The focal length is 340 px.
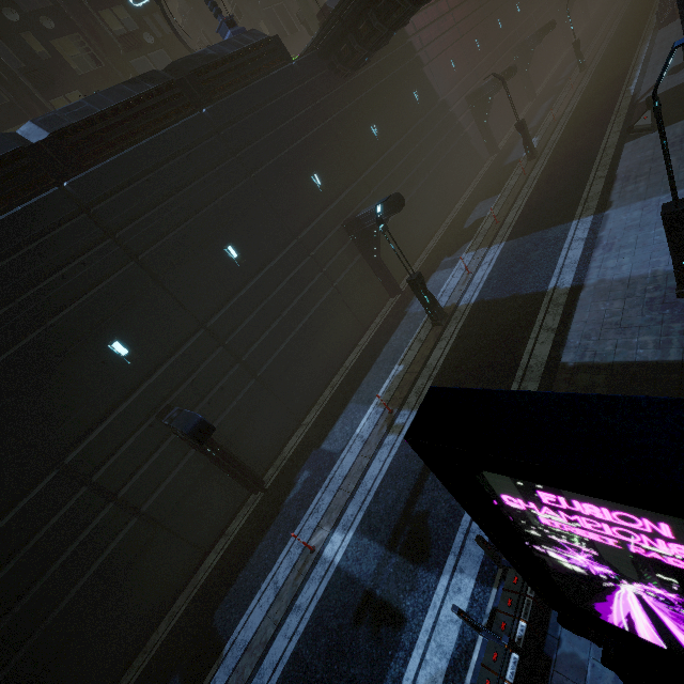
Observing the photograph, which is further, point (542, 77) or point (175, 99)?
point (542, 77)

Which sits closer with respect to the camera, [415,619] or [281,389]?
[415,619]

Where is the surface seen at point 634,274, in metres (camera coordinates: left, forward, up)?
(-8.79, 10.29, 2.04)

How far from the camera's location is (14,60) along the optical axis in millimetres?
17516

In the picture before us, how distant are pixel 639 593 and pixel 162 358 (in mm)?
12907

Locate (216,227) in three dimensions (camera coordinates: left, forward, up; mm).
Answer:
(4920, 13398, 4501)

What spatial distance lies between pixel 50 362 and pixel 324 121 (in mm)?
15952

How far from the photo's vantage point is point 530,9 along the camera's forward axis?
119 feet

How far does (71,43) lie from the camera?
66.4 ft

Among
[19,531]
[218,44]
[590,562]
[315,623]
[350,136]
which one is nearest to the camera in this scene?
[590,562]

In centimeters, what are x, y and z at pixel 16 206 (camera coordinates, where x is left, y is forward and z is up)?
(962, 1011, 400)

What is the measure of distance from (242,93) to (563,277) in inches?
582

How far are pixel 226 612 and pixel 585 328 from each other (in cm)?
1344

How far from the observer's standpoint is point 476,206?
864 inches

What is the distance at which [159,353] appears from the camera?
12062 mm

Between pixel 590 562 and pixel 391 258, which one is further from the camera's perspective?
pixel 391 258

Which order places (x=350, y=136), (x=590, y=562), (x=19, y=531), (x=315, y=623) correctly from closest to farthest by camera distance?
(x=590, y=562), (x=315, y=623), (x=19, y=531), (x=350, y=136)

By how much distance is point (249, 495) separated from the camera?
13.7 m

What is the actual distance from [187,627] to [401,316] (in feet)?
47.0

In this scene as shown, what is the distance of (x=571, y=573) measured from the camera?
296cm

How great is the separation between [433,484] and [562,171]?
18.3m

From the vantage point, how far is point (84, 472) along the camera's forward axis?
10.4 metres

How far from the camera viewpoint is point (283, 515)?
11.7 m
